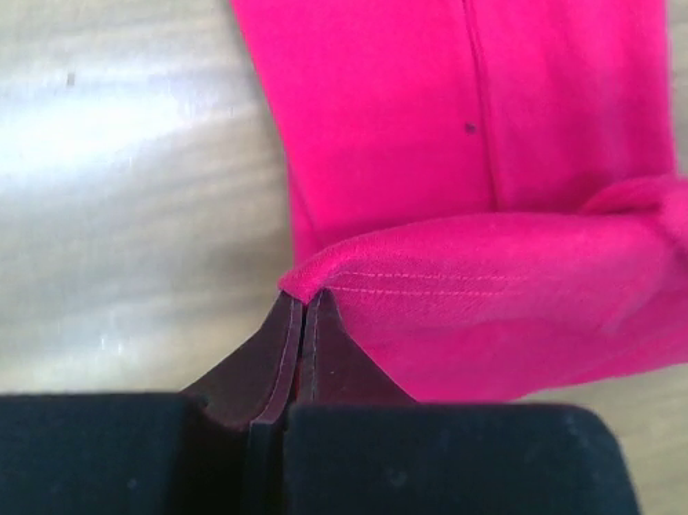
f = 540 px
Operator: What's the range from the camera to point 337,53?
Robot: Maybe 0.216 meters.
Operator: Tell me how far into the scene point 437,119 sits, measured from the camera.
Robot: Depth: 0.227 meters.
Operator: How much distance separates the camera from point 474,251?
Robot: 0.170 meters.
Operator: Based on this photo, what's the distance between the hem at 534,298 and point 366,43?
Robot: About 0.121 meters apart.
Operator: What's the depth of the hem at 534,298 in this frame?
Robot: 0.178 meters or so.
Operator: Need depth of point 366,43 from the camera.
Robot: Close to 0.218 meters.
